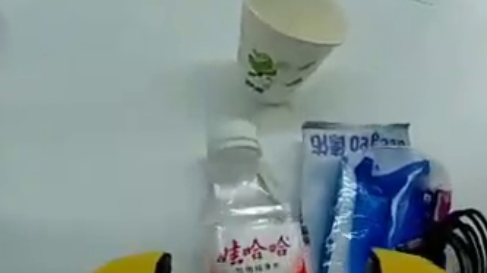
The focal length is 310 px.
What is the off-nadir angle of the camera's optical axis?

30 deg.

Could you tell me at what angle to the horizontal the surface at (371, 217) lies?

12 deg.

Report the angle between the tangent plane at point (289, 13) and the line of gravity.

82 deg.

